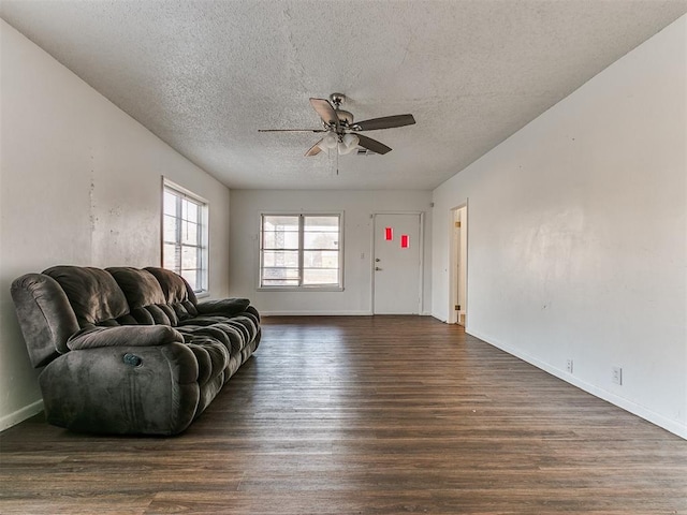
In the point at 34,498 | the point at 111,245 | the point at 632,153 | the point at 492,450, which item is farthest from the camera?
the point at 111,245

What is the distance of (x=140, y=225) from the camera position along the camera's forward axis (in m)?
3.81

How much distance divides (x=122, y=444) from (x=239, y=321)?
62.2 inches

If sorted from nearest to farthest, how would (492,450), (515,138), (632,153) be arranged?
1. (492,450)
2. (632,153)
3. (515,138)

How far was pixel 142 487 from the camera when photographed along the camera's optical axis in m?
1.66

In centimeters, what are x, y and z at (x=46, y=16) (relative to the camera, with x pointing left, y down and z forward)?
(178, -144, 213)

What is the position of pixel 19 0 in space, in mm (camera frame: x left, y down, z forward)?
(1828, -1452, 2012)

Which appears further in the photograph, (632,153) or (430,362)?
(430,362)

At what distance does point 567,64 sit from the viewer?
8.64 ft

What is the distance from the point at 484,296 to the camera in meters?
4.84

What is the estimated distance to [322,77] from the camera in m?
2.79

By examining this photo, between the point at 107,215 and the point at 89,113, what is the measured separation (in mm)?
868

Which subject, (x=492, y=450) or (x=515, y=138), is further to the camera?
(x=515, y=138)

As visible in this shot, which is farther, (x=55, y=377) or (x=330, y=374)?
(x=330, y=374)

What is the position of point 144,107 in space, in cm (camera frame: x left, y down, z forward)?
(190, -143, 339)

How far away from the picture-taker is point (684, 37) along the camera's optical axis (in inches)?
84.4

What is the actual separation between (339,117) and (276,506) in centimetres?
277

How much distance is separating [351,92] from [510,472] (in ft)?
9.44

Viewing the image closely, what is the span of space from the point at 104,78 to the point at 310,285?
493cm

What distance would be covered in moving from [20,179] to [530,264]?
14.2ft

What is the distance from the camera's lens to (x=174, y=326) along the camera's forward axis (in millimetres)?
3270

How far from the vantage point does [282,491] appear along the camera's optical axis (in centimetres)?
165

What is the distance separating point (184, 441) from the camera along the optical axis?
2.09 m
